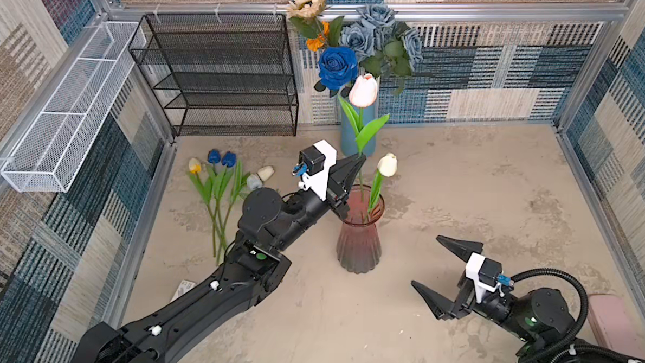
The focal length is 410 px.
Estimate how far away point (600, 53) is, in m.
1.084
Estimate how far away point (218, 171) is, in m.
1.125
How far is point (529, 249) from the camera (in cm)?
98.7
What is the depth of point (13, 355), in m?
0.684
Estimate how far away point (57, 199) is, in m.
0.795
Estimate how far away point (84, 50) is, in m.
0.844
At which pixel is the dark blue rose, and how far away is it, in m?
(339, 65), 0.717 m
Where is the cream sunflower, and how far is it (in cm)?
(304, 10), 86.8 cm
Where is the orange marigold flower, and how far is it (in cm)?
(316, 44), 96.0 cm
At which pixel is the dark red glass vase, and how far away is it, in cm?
(358, 249), 99.9 cm
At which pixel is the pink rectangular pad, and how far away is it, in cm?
(613, 324), 84.1 cm
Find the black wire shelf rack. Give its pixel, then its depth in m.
(211, 74), 1.128 m
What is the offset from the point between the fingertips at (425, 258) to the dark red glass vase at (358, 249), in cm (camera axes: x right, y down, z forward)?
-11.4, 3.9, 27.1
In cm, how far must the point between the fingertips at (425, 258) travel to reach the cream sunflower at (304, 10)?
56.1
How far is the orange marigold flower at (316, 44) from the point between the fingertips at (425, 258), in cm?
54.6
